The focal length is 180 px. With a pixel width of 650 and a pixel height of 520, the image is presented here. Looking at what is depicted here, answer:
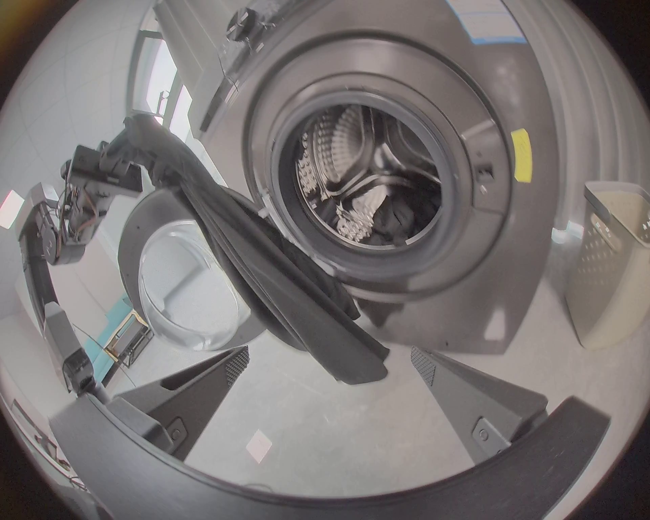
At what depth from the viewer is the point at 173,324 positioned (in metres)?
0.353

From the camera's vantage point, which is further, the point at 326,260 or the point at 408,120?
the point at 326,260

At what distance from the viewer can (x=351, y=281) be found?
40.4 centimetres

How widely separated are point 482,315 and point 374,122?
0.516 m

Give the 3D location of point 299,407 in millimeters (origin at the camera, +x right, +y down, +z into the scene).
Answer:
(-84, 478, 457)

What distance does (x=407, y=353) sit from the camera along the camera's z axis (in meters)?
0.461

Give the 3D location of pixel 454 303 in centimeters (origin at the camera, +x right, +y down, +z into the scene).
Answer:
(24.2, 8.4, 28.0)

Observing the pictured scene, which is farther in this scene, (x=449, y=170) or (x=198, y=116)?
(x=198, y=116)

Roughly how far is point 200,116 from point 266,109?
0.598 ft

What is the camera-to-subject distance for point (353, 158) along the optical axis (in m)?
0.487

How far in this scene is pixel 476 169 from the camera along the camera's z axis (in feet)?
0.492

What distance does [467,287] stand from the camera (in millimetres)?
245

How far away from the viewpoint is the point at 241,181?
363 millimetres

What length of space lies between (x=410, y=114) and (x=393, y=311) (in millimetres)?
380

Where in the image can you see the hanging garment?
(285,271)

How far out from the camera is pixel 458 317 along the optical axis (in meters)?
0.296

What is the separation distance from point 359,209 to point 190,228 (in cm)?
51.0

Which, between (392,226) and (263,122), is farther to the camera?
(392,226)
